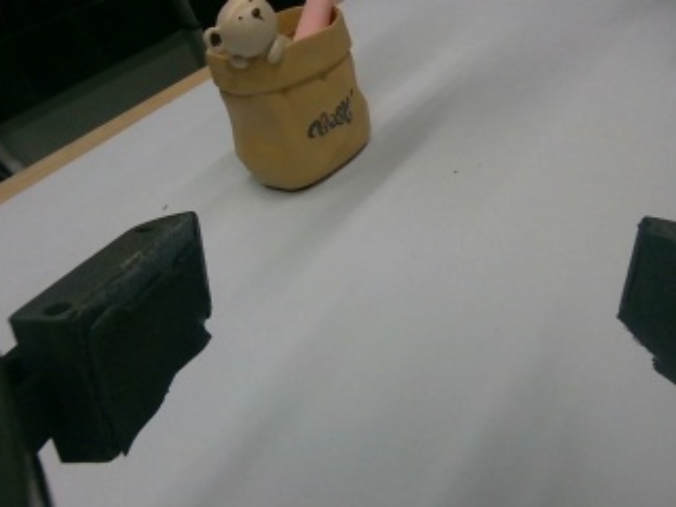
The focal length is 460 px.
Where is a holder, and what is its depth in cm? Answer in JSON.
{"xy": [292, 102], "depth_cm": 23.6}
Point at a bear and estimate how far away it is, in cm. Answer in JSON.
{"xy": [246, 28], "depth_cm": 20.4}
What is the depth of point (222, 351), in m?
0.192
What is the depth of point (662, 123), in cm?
24.8
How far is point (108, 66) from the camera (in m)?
1.579
